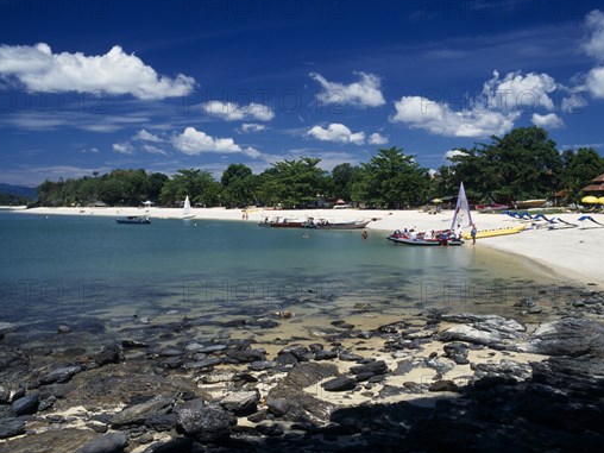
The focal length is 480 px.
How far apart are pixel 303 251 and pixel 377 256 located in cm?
824

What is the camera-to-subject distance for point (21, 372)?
38.5ft

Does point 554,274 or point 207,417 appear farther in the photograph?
point 554,274

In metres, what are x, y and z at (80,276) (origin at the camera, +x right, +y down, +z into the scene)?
(-13.98, 3.15, 30.23)

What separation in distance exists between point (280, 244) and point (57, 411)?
142ft

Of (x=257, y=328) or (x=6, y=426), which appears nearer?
(x=6, y=426)

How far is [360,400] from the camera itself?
9318mm

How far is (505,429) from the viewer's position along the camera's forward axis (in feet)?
24.8

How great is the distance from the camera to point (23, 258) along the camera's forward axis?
41.5 meters

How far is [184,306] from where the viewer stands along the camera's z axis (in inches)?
807

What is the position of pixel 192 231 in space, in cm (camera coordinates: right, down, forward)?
(-1778, 78, 7760)

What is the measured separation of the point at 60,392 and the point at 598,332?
41.6ft

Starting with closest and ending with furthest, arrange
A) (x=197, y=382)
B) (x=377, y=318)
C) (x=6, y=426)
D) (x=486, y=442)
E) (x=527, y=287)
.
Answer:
(x=486, y=442)
(x=6, y=426)
(x=197, y=382)
(x=377, y=318)
(x=527, y=287)

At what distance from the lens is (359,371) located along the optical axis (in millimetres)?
10850

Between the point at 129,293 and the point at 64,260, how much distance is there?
18803 mm

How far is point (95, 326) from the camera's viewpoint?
16979mm

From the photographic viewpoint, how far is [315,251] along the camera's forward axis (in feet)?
146

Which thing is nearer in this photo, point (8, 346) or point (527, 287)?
point (8, 346)

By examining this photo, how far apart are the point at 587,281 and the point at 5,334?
25.4 m

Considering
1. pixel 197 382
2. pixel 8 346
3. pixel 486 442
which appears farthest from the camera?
pixel 8 346

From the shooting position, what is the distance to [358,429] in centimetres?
785

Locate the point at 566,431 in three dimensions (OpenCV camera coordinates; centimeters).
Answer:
(408, 315, 743)

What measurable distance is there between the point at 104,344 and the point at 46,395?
469 cm
